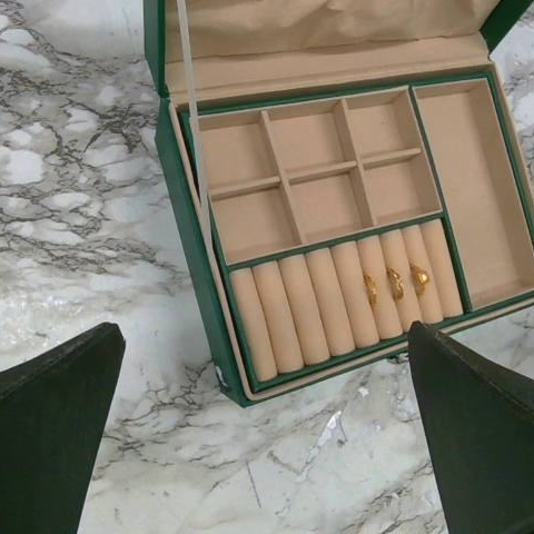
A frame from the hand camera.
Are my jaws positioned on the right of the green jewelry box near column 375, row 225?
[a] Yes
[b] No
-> b
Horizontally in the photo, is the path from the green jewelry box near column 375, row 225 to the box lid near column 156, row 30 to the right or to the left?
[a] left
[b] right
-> a
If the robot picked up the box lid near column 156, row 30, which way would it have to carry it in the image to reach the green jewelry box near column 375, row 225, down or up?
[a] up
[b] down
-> b
